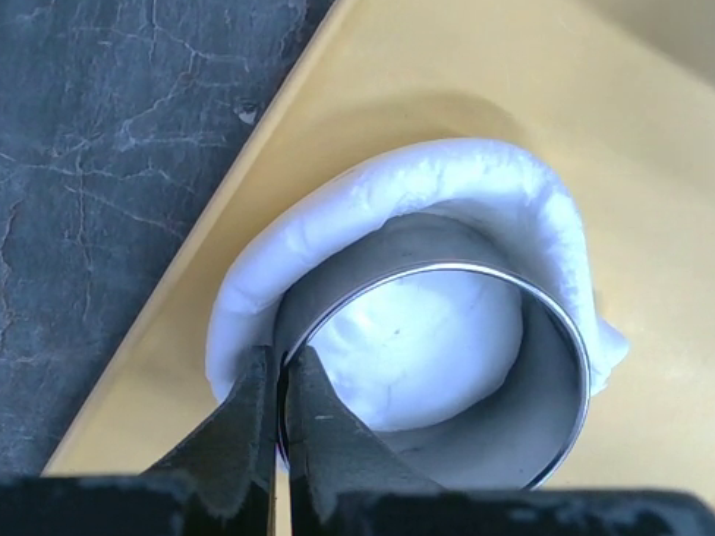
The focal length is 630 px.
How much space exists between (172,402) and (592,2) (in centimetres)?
14.2

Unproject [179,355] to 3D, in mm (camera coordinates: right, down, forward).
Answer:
(-48, 23, 164)

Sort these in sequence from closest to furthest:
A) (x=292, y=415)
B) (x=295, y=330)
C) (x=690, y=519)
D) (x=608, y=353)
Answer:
1. (x=690, y=519)
2. (x=292, y=415)
3. (x=295, y=330)
4. (x=608, y=353)

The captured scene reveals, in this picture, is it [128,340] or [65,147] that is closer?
[65,147]

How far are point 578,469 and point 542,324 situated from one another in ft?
0.26

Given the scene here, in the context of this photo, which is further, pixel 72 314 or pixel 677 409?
pixel 677 409

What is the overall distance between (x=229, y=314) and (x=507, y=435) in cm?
7.9

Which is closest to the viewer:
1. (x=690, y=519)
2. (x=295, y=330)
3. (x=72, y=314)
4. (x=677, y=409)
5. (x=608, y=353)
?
(x=690, y=519)

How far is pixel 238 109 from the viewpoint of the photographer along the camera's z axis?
0.14 meters

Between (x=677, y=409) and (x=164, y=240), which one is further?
(x=677, y=409)

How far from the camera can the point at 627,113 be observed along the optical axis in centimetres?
15.7

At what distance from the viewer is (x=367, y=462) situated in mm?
82

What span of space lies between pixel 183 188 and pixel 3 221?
43 millimetres

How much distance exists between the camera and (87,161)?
13.7 centimetres

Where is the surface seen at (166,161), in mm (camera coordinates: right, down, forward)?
(-44, -24, 141)

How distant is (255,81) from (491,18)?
0.05 metres

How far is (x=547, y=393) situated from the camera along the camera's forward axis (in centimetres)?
16.0

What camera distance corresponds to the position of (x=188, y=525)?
3.5 centimetres

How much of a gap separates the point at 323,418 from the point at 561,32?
0.334 feet

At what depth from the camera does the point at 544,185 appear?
0.457 feet

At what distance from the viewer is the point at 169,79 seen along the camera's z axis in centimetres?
13.3

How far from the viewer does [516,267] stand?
0.481ft

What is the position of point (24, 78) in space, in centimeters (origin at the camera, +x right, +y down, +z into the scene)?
(-7.0, -4.0, 12.7)
